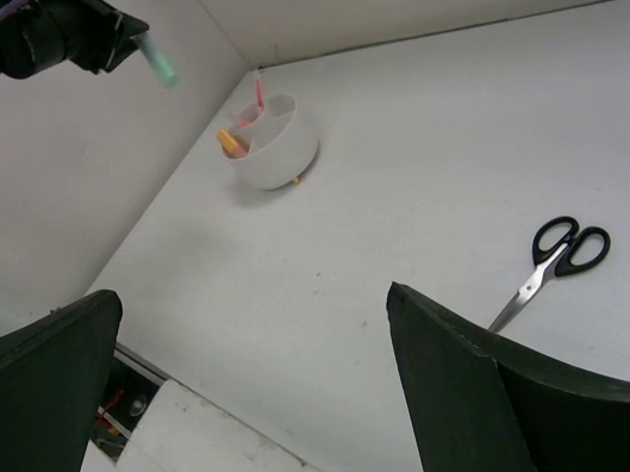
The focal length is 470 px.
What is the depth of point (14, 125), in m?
0.85
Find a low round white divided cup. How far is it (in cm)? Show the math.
Location: (281, 136)
Edges: (237, 172), (305, 112)
Size in pixels = sqrt((305 - 237)**2 + (172 - 112)**2) = 91 px
True size ~ 14.1 cm
Depth = focal length * true size / size in pixels = 470 * 14.1 / 91 = 72.8 cm
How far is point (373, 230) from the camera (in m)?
0.61
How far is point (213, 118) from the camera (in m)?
1.11
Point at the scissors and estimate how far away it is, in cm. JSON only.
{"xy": [550, 261], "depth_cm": 45.2}
